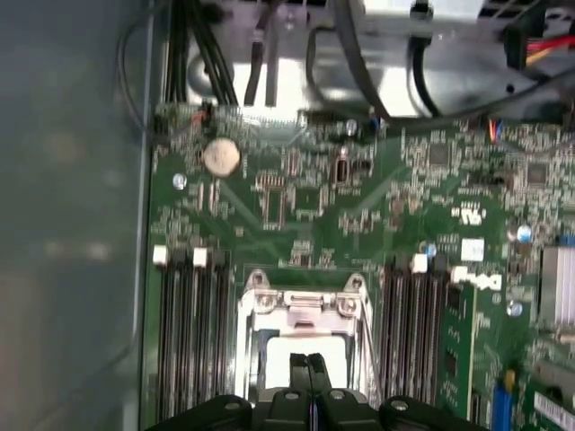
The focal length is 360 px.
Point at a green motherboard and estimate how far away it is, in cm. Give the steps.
Pixel: (440, 219)
Opposite edges: (147, 266), (544, 269)
Apparent span = √((544 − 147)² + (269 − 266)²) = 397 px
Actual span ≈ 22.7 cm
Distance = focal length × actual span / apparent span = 360 × 22.7 / 397 = 20.6 cm
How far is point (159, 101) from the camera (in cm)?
20.4
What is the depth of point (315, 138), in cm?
20.1
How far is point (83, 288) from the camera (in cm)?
14.1
